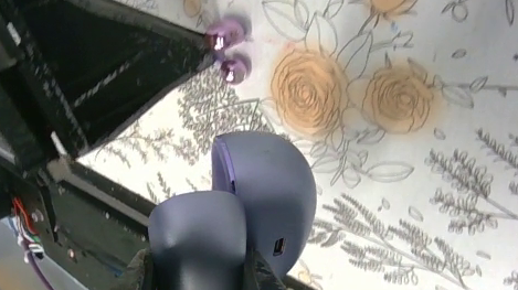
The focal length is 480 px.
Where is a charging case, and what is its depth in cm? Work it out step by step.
Pixel: (261, 171)
Endpoints: (233, 132), (304, 245)
Span in pixels = √((304 - 233)² + (245 - 132)²) = 133 px
Real span ≈ 3.9 cm
Depth = focal length · real span / span in pixels = 480 · 3.9 / 133 = 14.1 cm
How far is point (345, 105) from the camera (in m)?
0.202
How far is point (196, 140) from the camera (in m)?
0.282
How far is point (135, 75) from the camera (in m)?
0.207
